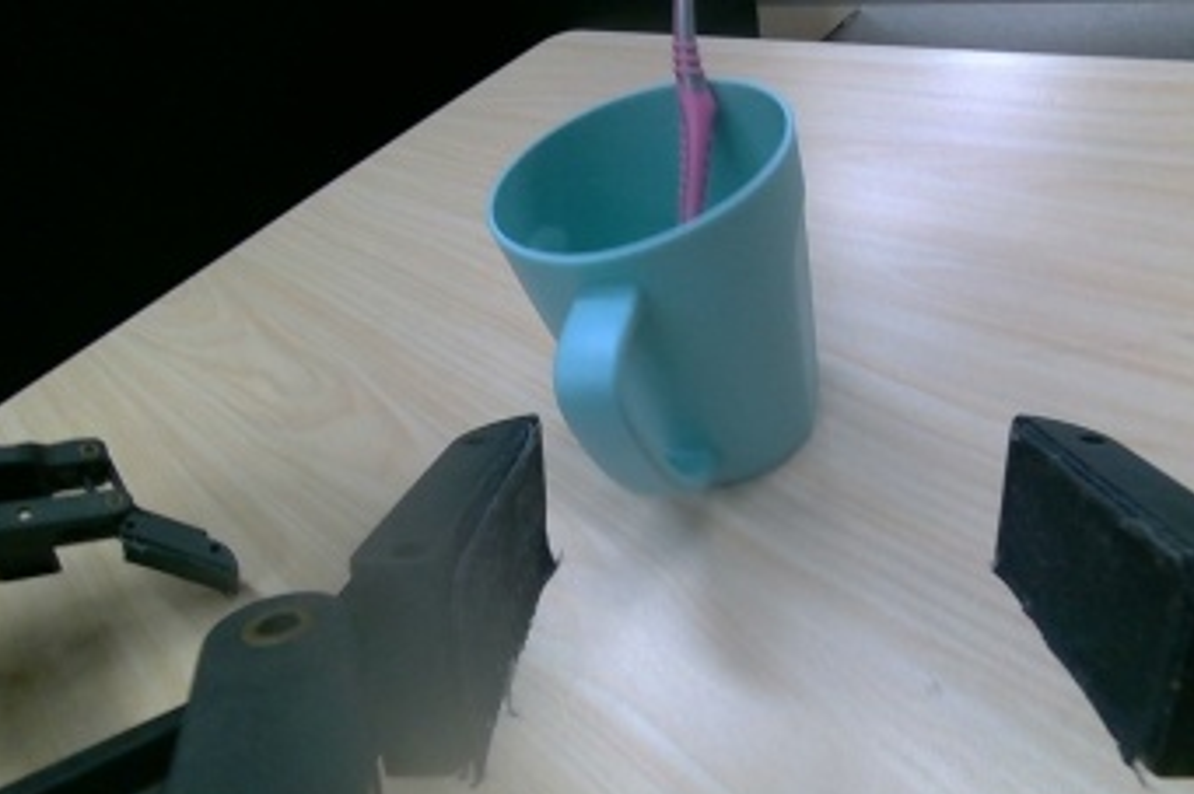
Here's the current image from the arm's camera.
the teal mug span across = 0.075 metres.
farther from viewpoint the toothbrush vs the teal mug = The toothbrush.
line length the teal mug at (667,299) to the toothbrush at (695,92) = 0.074 metres.
